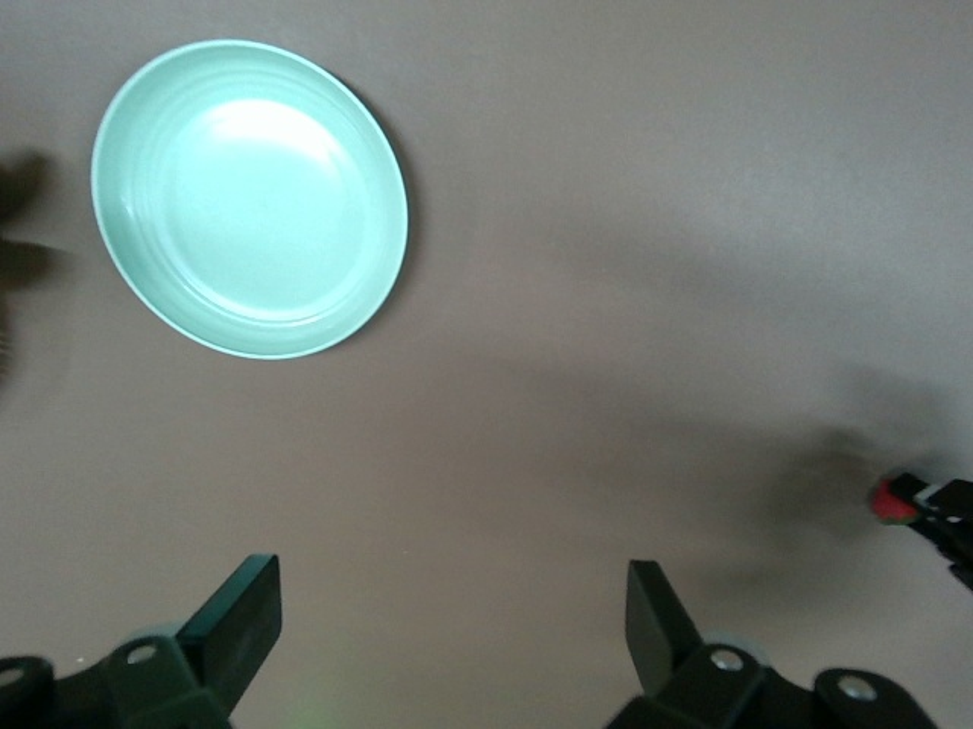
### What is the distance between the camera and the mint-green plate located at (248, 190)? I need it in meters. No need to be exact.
The depth is 0.39 m.

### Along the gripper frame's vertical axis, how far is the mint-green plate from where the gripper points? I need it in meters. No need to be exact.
0.16 m up in the wrist view.

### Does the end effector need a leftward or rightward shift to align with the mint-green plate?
Left, judging by the image.

